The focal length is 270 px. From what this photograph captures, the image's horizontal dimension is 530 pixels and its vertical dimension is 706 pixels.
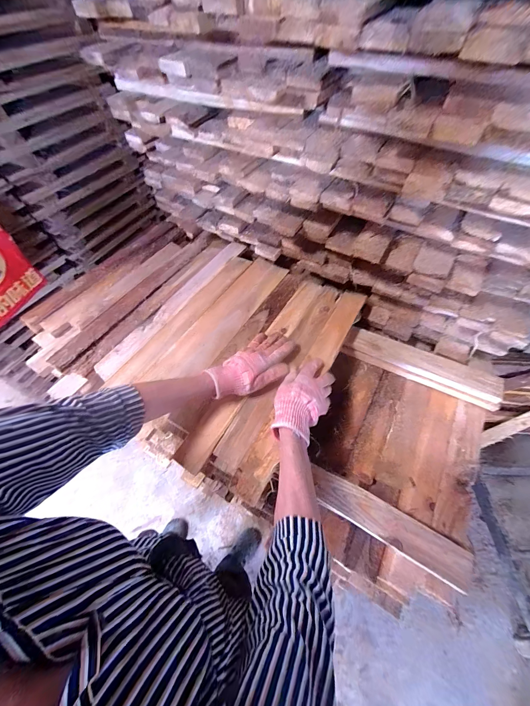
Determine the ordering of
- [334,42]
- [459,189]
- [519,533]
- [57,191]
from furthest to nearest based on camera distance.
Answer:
[519,533] → [57,191] → [459,189] → [334,42]

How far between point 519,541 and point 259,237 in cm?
169.0

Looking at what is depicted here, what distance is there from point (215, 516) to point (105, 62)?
1.505 metres

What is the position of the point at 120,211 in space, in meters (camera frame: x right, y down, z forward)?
(-0.676, -0.665, 1.258)

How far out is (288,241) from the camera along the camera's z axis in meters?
0.682

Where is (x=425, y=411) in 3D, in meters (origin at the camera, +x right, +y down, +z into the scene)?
(0.344, 0.125, 0.574)

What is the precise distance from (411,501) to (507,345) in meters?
0.394

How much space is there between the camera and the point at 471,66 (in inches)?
14.88

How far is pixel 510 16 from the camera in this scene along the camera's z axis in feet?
1.053

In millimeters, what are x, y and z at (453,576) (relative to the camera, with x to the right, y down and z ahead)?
(281, 333, 400)

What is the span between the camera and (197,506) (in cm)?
123.9

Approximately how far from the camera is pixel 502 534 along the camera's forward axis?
104.5 centimetres

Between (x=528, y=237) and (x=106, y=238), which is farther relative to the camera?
(x=106, y=238)

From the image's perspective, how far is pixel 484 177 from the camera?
1.327ft

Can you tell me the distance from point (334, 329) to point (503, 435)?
115.9 cm

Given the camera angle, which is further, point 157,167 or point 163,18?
point 157,167

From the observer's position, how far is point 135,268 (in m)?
0.756

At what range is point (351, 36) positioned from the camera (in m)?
0.353

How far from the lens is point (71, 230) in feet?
3.581

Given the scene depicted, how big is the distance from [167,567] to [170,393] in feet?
0.817

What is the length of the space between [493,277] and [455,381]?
217 millimetres

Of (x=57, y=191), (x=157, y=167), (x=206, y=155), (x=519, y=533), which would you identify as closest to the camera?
(x=206, y=155)

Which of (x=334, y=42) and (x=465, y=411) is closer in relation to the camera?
(x=334, y=42)
